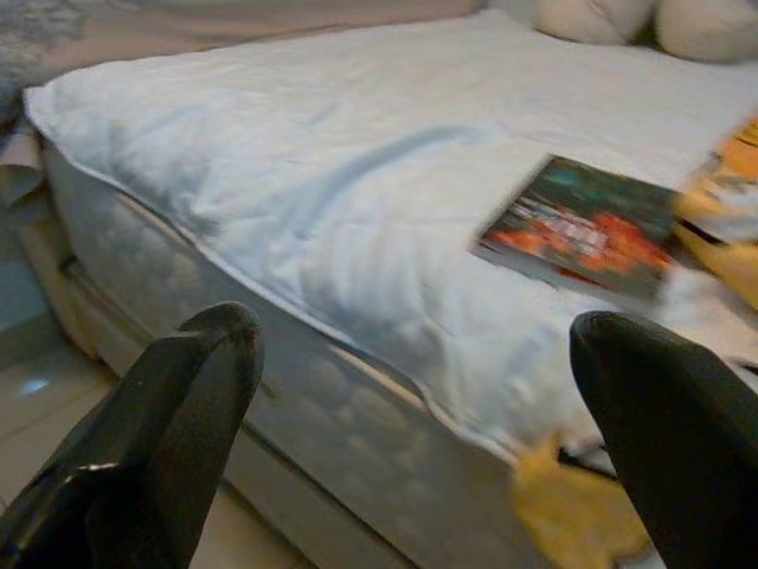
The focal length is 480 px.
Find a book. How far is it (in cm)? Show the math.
Location: (579, 225)
Edges: (505, 205), (669, 254)
Size in pixels = sqrt((669 - 505)^2 + (254 - 205)^2) = 171 px
Actual size ≈ 13.6 cm
Depth = focal length * actual size / size in pixels = 480 * 13.6 / 171 = 38.2 cm
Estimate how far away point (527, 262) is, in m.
0.37
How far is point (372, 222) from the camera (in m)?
0.43
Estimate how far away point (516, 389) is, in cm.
31.4
